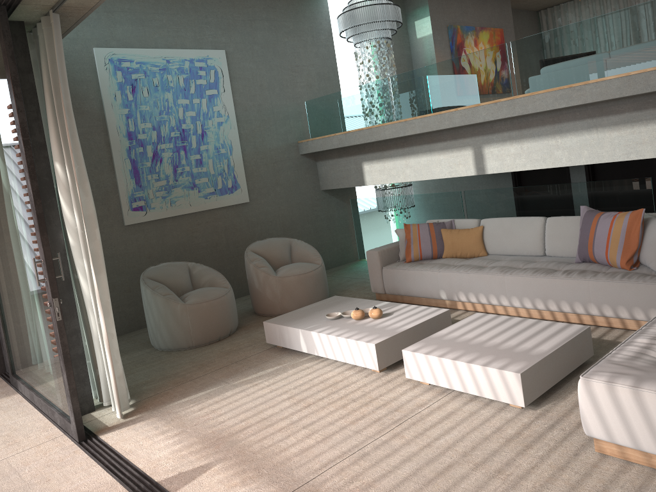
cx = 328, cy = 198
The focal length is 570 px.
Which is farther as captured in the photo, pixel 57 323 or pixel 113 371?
pixel 113 371

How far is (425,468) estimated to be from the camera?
2.86m

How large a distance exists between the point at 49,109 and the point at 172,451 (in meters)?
2.55

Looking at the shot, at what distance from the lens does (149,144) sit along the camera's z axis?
22.3 ft

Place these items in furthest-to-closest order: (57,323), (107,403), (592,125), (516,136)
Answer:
(516,136) > (592,125) > (107,403) > (57,323)

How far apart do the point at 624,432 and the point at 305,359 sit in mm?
2658

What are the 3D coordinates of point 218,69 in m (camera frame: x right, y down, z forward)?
(-1.45, -1.70, 7.45)

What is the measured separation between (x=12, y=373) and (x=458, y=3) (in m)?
8.86

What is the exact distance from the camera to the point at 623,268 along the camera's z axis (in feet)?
14.7

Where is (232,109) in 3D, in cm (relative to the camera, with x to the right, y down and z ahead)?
(-127, -119, 757)

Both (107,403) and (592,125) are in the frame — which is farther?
(592,125)

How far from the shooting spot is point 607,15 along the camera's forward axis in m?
5.06

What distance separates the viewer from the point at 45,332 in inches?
160

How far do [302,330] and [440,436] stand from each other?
1.82m

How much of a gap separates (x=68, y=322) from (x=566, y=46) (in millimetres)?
4958

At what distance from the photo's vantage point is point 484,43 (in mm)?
10623

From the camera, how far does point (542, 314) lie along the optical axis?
4785 mm

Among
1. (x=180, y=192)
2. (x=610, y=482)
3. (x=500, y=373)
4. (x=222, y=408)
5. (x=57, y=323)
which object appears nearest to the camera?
(x=610, y=482)

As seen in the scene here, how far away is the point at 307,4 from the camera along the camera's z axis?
8.56 m

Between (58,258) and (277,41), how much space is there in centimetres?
521

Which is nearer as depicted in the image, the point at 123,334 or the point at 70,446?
the point at 70,446

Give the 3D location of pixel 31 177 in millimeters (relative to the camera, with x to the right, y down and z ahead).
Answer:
(-1924, -138, 3669)

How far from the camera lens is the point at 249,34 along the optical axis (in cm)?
784
